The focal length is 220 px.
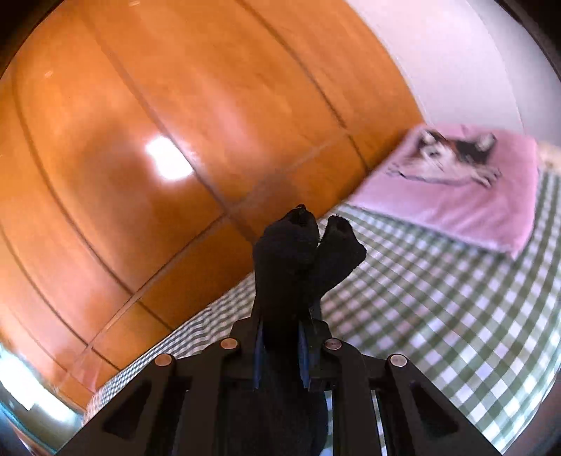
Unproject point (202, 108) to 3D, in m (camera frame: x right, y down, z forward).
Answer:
(-0.179, -0.320, 0.420)

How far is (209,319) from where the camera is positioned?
48.5 cm

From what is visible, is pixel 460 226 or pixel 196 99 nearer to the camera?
pixel 460 226

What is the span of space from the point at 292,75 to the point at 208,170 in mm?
334

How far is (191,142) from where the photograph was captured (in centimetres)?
44.2

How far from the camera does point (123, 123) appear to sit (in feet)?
1.22

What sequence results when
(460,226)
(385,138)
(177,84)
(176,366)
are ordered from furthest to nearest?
(385,138), (177,84), (460,226), (176,366)

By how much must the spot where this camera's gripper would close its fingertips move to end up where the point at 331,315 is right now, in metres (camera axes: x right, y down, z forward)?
(0.079, 0.071, 0.169)

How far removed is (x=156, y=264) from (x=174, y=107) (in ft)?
1.33

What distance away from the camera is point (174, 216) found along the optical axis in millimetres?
489

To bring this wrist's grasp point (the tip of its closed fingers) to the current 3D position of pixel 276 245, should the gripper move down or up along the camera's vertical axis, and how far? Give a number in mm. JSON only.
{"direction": "up", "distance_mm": 35}

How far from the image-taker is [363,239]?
0.39m

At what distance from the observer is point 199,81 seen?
39.0 centimetres

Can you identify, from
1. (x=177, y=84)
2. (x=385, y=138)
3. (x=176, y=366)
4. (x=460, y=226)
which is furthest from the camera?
(x=385, y=138)

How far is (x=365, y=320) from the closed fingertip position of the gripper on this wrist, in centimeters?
18.7

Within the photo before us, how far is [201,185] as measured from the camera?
0.48 metres

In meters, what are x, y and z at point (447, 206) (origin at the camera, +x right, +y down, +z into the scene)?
(0.257, -0.054, 0.246)

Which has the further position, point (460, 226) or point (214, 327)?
point (214, 327)

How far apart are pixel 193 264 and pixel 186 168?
0.25m

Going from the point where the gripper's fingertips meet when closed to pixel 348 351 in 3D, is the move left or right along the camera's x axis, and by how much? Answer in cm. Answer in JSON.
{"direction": "right", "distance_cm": 2.5}

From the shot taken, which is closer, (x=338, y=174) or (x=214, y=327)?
(x=214, y=327)

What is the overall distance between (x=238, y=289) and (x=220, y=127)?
39.7 cm

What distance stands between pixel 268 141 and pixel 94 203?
486 millimetres

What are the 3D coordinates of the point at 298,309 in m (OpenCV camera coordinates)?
(0.010, 0.031, 0.097)

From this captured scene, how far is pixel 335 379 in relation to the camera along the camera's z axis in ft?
0.20

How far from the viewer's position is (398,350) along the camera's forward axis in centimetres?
19.7

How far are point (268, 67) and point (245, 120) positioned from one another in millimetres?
167
